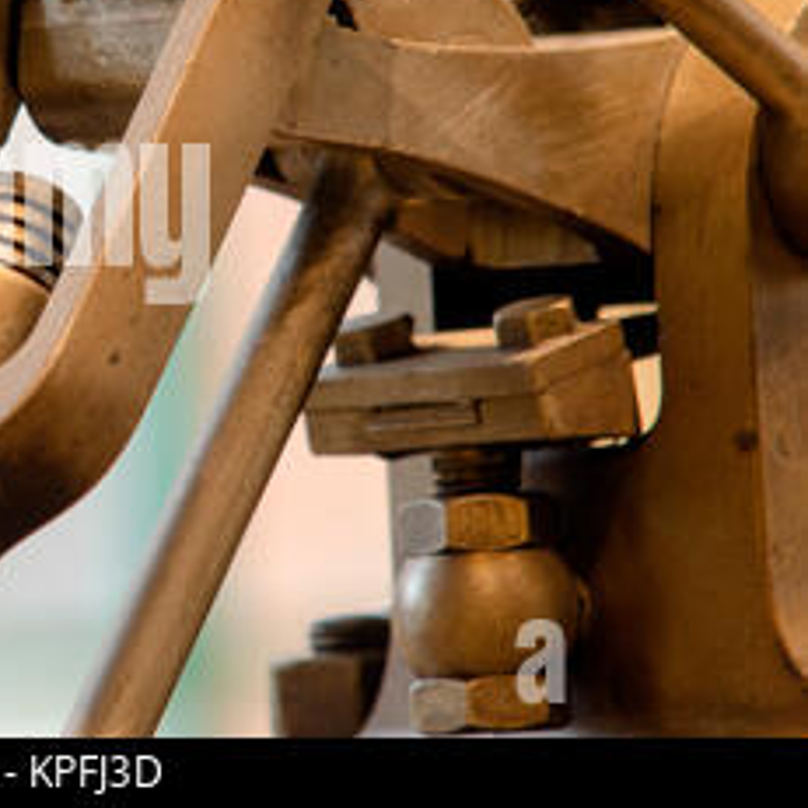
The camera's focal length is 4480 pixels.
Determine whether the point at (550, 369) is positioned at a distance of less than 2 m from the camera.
Yes.

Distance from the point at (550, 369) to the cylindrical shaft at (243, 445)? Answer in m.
Around 0.086 m.

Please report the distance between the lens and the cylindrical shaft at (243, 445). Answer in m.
Around 0.962 m.

